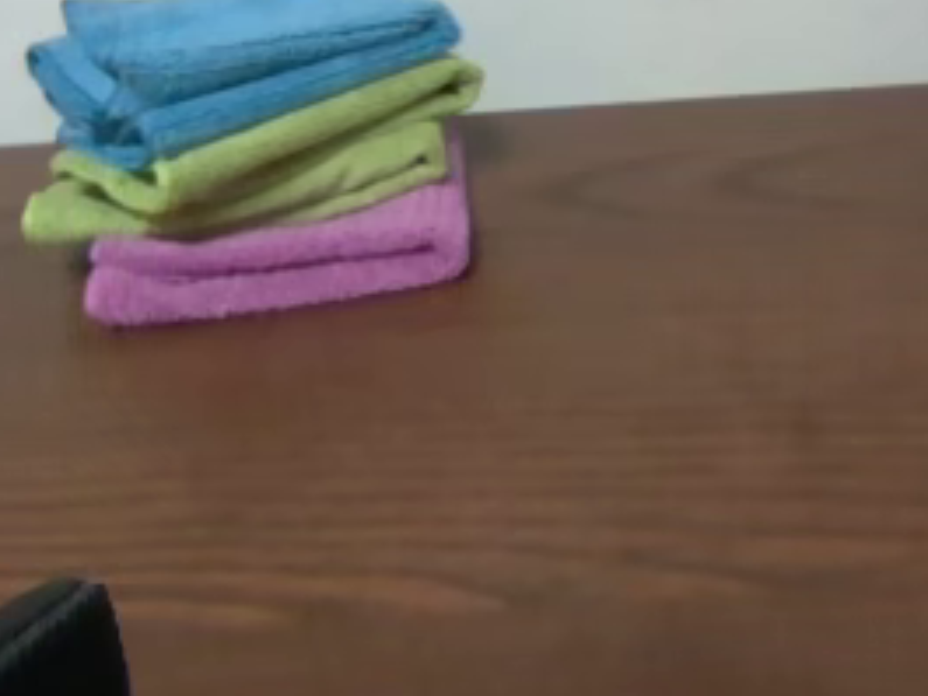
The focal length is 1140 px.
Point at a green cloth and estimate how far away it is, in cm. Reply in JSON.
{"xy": [351, 152], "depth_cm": 48.3}
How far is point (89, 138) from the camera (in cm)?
44.3
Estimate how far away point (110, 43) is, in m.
0.45
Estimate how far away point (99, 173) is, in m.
0.45
